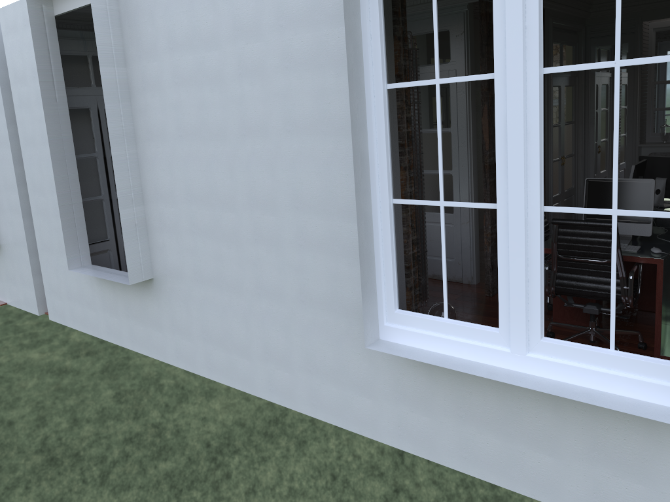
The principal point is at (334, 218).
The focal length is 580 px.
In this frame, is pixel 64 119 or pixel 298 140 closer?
pixel 298 140

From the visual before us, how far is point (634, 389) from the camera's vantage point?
223 centimetres

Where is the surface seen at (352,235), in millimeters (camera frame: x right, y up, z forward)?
(94, -93, 3153)

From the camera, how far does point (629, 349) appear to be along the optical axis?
424cm

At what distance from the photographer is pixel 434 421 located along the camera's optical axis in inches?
119

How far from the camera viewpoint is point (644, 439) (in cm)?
237

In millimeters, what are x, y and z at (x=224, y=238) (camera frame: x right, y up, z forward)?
(-739, -135, 3860)

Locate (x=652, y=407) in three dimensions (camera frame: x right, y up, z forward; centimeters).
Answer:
(119, -71, 216)

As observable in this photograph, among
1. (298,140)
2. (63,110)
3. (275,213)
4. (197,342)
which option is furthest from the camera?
(63,110)

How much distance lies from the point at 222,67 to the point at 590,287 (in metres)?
2.90

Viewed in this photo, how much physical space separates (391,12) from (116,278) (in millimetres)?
2910

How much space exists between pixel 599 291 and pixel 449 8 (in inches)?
121

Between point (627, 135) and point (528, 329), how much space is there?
225 inches

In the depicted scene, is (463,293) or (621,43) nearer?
(463,293)

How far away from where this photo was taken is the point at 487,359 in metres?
2.61

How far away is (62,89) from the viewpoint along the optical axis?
15.8 ft

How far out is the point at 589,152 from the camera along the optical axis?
7.52 meters

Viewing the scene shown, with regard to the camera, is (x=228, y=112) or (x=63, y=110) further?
(x=63, y=110)

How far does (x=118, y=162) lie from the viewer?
421 centimetres

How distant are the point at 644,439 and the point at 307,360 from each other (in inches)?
73.6

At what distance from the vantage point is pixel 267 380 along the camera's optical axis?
12.6ft

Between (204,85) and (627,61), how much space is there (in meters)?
2.50

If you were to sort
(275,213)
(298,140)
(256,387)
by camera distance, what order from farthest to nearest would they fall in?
1. (256,387)
2. (275,213)
3. (298,140)
